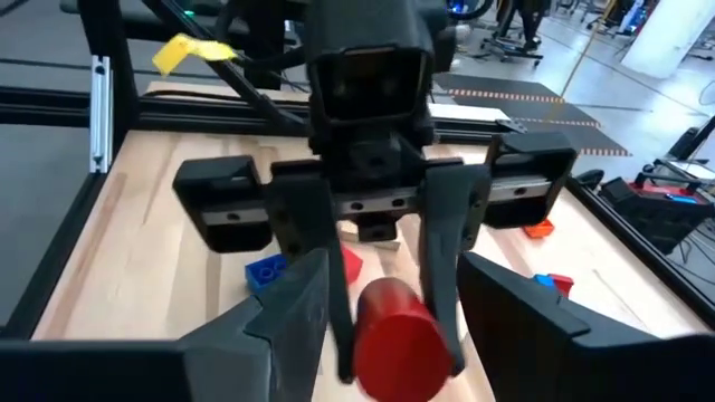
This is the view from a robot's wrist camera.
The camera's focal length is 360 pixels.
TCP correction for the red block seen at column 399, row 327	Left by 0.0 inches; down by 0.7 inches.
